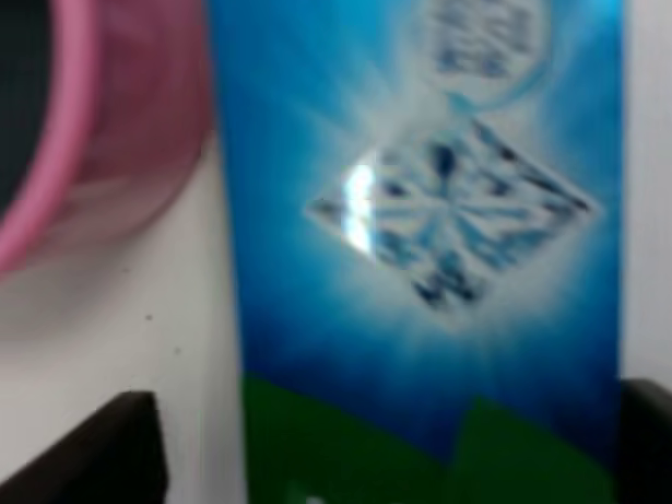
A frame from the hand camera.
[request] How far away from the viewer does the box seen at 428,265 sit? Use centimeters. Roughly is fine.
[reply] I'd estimate 8 cm.
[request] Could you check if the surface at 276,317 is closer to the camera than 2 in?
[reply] nope
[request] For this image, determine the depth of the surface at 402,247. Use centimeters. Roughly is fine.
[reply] It's about 8 cm away.
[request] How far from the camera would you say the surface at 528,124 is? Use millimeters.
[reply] Looks like 76 mm.
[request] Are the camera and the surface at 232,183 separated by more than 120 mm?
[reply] nope
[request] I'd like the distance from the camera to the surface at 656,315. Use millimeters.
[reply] About 103 mm from the camera.
